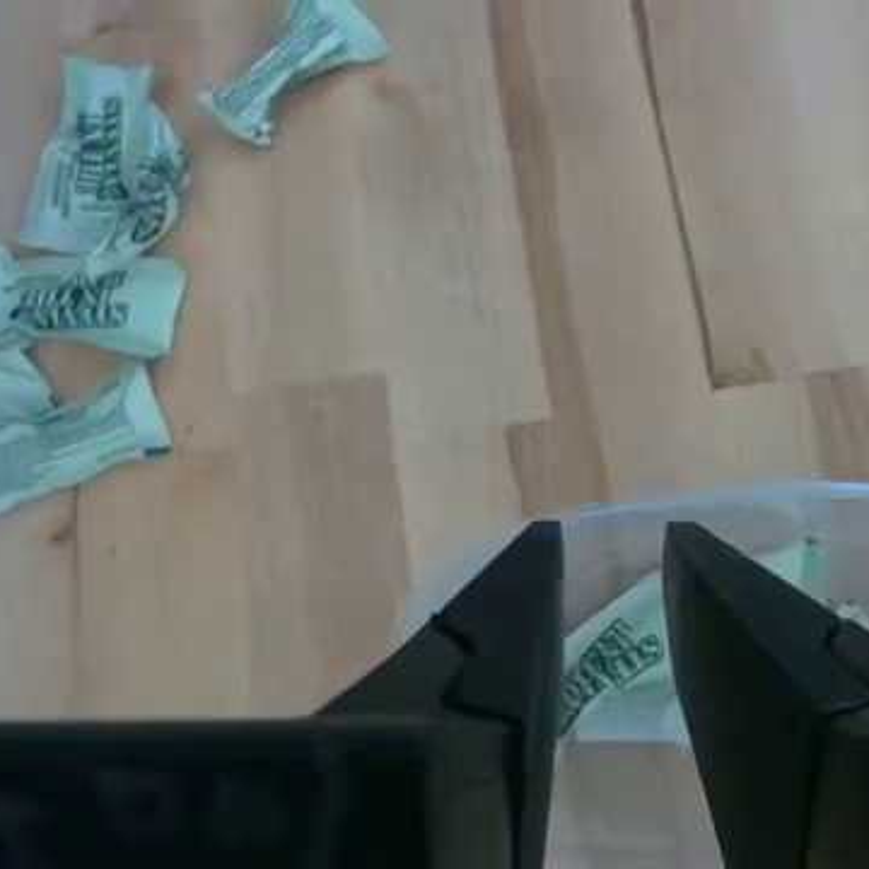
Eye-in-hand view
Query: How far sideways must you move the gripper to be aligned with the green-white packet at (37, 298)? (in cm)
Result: Close to 15.5 cm left.
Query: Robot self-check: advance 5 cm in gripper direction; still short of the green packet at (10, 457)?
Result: Yep
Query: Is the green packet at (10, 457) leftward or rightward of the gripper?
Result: Left, I think.
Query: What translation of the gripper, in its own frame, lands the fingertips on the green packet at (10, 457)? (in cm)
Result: Shift 15.6 cm left, 2.4 cm down and 9.6 cm forward.
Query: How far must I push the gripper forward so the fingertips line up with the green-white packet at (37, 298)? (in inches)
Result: Roughly 4.8 in ahead of the tips.
